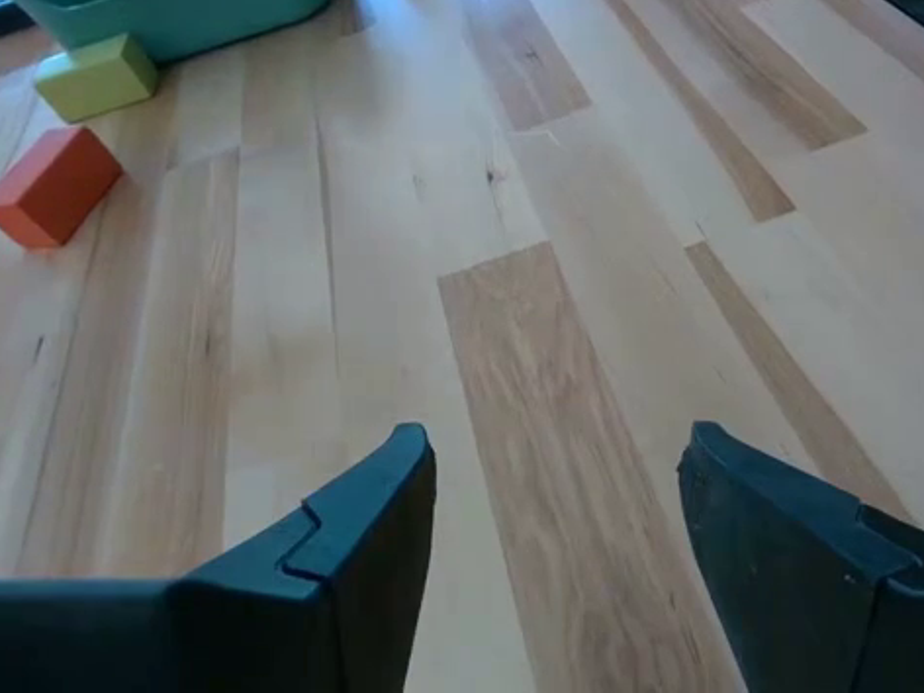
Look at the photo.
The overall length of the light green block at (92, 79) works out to 0.07 meters.
